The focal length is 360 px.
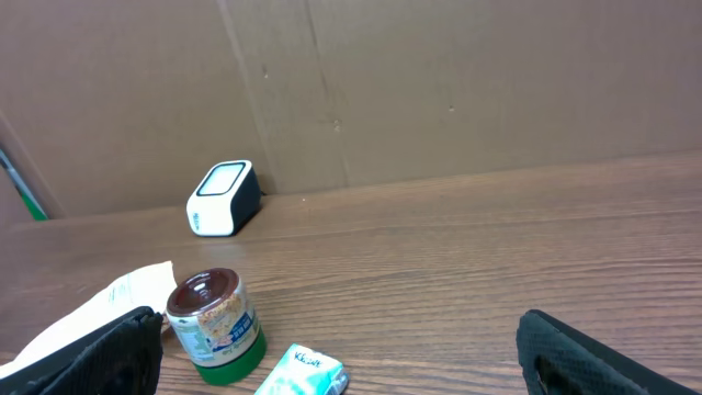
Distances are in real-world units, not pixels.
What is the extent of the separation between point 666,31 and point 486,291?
1.432 ft

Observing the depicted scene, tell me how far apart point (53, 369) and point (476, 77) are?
577mm

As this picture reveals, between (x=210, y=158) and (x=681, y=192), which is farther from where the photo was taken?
(x=210, y=158)

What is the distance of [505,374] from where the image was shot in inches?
10.70

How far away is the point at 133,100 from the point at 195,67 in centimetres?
17.0

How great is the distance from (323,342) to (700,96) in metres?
0.603

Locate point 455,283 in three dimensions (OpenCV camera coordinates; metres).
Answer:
(0.114, 0.092, 0.375)

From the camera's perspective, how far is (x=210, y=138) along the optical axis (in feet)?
2.268

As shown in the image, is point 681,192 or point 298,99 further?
point 298,99

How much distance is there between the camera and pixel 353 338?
1.101ft

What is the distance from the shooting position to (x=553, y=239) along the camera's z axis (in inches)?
15.92

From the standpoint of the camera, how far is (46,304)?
0.508 metres

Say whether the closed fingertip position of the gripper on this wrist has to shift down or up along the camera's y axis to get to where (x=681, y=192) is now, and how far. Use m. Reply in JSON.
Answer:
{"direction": "up", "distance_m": 0.039}

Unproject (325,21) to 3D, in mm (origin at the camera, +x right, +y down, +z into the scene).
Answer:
(-35, -271, 549)

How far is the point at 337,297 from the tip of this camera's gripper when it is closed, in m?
0.309

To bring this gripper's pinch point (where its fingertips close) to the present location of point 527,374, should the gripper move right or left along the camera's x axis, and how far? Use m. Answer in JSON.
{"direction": "right", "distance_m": 0.046}

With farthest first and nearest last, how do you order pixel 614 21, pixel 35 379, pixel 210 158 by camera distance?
pixel 210 158 > pixel 614 21 > pixel 35 379

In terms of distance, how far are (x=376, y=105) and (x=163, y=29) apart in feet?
1.294

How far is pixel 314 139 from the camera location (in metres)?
0.642

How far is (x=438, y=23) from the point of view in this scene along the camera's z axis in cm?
51.7

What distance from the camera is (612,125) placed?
1.736ft

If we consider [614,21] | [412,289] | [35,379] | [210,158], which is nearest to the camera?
[35,379]

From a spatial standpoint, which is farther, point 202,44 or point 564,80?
point 202,44

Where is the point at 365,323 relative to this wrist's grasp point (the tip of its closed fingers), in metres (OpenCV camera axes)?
(0.018, 0.091, 0.256)

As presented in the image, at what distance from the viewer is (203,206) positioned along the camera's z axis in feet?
1.883

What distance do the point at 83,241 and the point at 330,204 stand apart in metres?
0.504

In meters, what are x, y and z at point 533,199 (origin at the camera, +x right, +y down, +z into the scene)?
(0.258, 0.004, 0.492)
